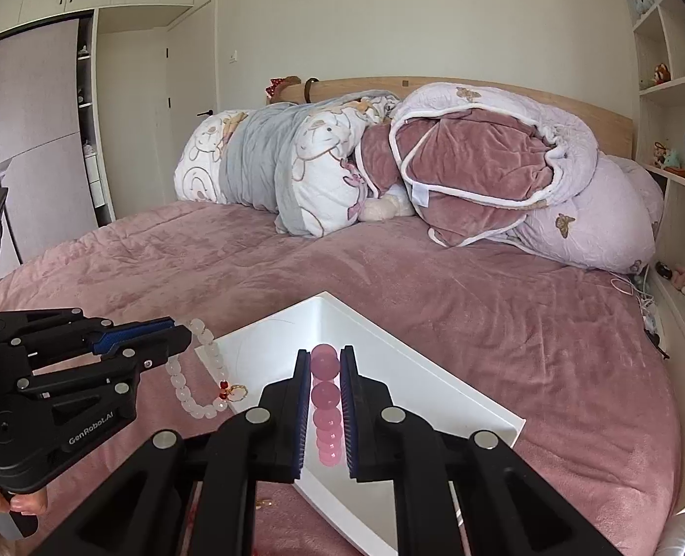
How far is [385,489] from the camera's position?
10.07 inches

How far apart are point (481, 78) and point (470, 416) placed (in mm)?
1294

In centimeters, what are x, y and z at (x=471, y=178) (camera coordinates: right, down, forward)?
(32.1, -24.4, 66.7)

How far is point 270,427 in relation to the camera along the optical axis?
7.2cm

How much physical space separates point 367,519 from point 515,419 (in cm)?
17.4

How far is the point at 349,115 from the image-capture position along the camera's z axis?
2.609 feet

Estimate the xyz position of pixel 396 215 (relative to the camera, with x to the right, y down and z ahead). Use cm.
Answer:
(15.8, -18.1, 85.5)

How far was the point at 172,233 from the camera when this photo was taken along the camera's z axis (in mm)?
895

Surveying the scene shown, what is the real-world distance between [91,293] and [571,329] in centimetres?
106.4

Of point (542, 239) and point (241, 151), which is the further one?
point (241, 151)

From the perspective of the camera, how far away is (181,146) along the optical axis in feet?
7.643

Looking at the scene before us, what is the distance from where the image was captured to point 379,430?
76 mm

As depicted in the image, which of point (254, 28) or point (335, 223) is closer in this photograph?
point (335, 223)

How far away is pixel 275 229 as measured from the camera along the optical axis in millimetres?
901

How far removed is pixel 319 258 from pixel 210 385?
1.134 ft

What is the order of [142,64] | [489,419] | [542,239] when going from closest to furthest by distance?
[489,419] < [542,239] < [142,64]

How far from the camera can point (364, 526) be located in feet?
0.497

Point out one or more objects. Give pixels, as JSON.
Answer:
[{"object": "pink bead bracelet", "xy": [327, 404]}]
